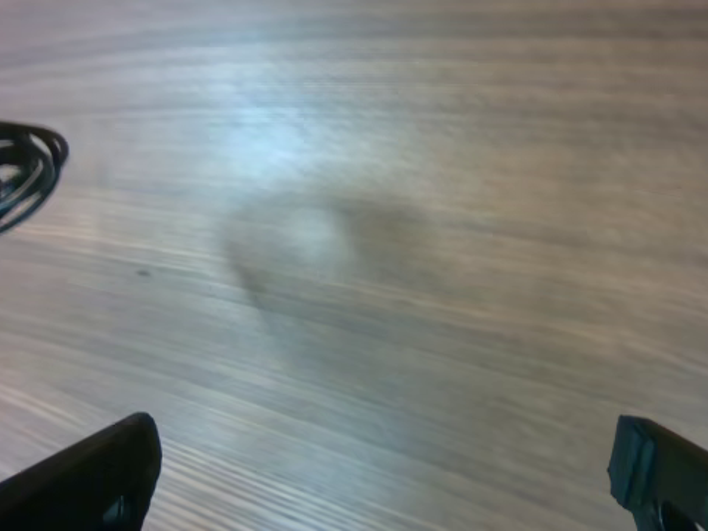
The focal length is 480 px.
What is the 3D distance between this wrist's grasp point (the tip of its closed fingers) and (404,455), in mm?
198

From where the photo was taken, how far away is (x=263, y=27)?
30.6 cm

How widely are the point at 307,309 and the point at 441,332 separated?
8.7 centimetres

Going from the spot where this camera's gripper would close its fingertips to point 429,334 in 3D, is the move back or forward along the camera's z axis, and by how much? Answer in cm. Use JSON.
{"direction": "forward", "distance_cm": 17.1}

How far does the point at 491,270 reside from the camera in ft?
0.816

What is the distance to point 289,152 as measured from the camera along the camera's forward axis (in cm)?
30.1

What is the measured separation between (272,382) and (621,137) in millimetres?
247

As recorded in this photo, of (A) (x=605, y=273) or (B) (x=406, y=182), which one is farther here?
(B) (x=406, y=182)

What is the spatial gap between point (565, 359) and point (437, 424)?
8.0cm

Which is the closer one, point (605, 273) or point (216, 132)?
point (605, 273)

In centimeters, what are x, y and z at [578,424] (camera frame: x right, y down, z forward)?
(11.4, 8.0, 23.3)

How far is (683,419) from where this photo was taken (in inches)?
8.32

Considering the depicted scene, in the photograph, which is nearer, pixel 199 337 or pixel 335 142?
pixel 335 142

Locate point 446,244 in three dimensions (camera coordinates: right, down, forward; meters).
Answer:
(0.051, -0.012, 0.259)

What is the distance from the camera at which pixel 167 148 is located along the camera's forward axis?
1.136 ft

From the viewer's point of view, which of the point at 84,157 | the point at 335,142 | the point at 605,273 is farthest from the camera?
the point at 84,157

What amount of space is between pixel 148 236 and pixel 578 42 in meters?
0.304

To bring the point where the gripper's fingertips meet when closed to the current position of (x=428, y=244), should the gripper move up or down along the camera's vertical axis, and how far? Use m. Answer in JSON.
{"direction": "up", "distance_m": 0.046}

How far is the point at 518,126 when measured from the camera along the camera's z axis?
239 mm

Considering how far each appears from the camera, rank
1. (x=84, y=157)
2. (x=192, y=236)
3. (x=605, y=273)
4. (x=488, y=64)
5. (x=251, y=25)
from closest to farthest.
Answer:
(x=605, y=273)
(x=488, y=64)
(x=251, y=25)
(x=192, y=236)
(x=84, y=157)

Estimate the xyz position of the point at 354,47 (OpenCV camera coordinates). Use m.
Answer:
(0.001, -0.127, 0.278)

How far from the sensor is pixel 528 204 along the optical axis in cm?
23.9

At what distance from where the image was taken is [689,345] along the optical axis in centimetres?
20.9

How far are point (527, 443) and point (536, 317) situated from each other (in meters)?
0.067

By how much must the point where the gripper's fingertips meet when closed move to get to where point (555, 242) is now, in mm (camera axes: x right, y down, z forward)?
(94, -46, 139)

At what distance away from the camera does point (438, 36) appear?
0.840 ft

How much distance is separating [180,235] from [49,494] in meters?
0.292
